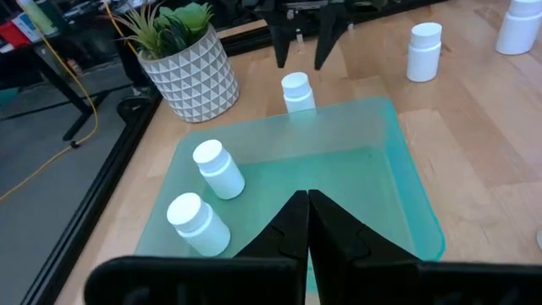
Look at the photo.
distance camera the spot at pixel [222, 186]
32.4 centimeters

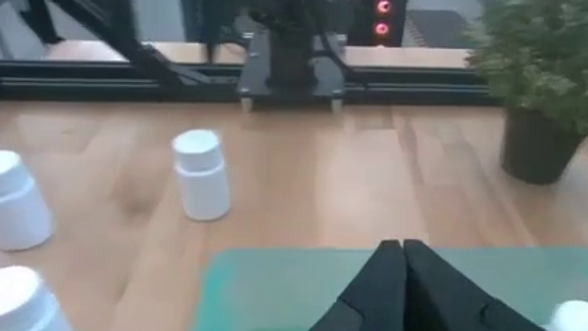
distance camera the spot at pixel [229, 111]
57.5 centimeters

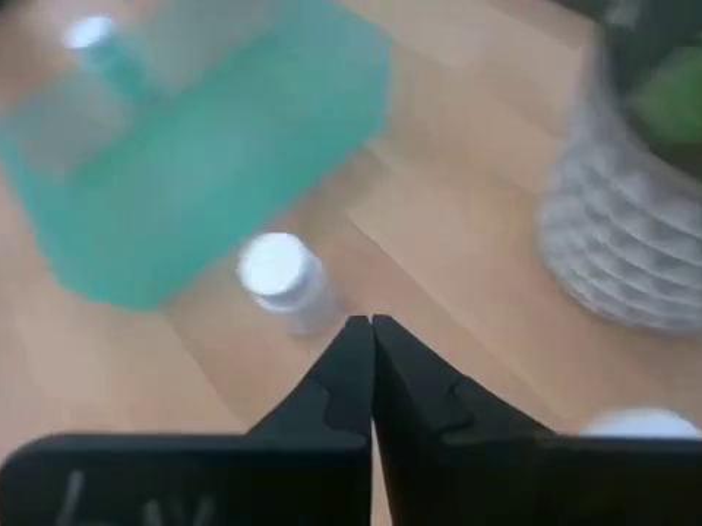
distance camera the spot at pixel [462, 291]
29.2 centimeters

